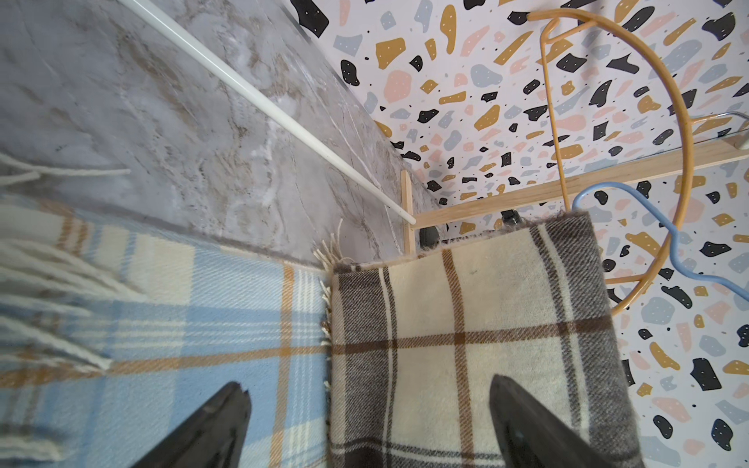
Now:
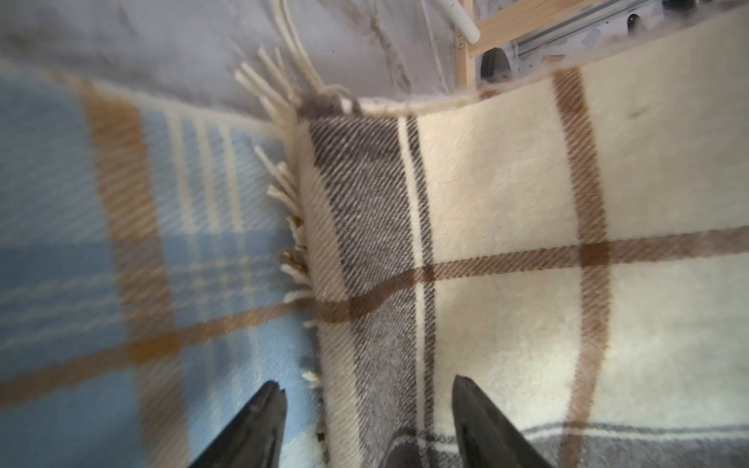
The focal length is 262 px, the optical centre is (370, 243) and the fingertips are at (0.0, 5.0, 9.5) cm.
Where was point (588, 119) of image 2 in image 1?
[455, 272]
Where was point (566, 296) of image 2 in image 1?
[448, 360]
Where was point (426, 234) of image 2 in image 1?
[394, 322]
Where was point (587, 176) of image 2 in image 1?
[457, 299]
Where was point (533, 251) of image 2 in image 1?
[437, 335]
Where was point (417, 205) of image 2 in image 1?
[389, 307]
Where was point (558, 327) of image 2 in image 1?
[446, 376]
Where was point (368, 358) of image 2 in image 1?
[353, 376]
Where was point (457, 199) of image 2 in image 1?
[406, 305]
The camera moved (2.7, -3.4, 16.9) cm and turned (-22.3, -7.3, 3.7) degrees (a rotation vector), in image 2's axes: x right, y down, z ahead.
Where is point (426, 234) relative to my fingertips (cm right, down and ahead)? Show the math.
In image 1: (394, 322)
Lens distortion: small, but non-square pixels can throw off triangulation
Depth ≈ 12.3 cm
Right of the camera = (x - centre x) × depth / focal length = (426 - 370) × 12.3 / 262 = 2.6 cm
Down from the camera = (y - centre y) × depth / focal length = (234 - 243) × 12.3 / 262 = -0.4 cm
From the fingertips = (right, down, depth) - fingertips = (2.6, -0.4, 12.3) - (0.0, 5.0, 9.5) = (2.6, -5.4, 2.8) cm
Between the fingers? no
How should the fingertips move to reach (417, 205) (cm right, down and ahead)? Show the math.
In image 1: (389, 307)
Lens distortion: small
Corrected for the turn = (389, 307) rotated by (22.3, 7.3, -3.7) degrees = (424, 201)
Shift in x = 424 - 417 = 7 px, too small to triangulate
Depth ≈ 11.9 cm
Right of the camera = (x - centre x) × depth / focal length = (417 - 370) × 11.9 / 262 = 2.1 cm
Down from the camera = (y - centre y) × depth / focal length = (205 - 243) × 11.9 / 262 = -1.7 cm
From the fingertips = (right, down, depth) - fingertips = (2.1, -1.7, 11.9) - (0.0, 5.0, 9.5) = (2.1, -6.7, 2.4) cm
Between the fingers? no
